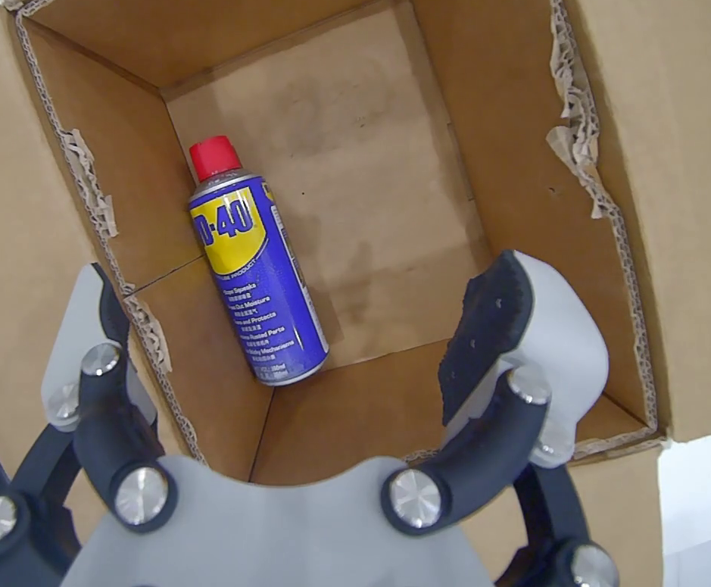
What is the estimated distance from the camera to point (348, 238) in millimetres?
312

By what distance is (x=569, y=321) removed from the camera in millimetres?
89

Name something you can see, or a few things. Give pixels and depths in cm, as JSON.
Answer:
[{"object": "spray can", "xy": [257, 270], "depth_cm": 25.2}, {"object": "box", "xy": [490, 88], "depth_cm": 21.1}]

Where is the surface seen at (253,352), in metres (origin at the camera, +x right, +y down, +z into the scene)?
(-0.079, 0.045, 0.276)

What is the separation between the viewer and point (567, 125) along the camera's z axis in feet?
0.542

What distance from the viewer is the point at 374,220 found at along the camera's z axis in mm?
309

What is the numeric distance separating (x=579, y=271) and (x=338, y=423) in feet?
0.596

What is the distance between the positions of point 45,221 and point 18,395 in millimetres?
99

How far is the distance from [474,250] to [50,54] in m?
0.319

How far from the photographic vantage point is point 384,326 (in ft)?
1.097

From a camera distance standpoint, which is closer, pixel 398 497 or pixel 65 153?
pixel 398 497

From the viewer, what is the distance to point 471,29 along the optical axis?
0.199 m

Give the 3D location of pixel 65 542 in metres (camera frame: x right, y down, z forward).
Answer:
(-0.056, 0.049, 0.065)

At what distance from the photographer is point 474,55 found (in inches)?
8.31

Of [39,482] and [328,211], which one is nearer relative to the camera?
[39,482]

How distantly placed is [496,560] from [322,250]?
230mm

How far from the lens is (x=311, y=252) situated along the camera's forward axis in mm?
314
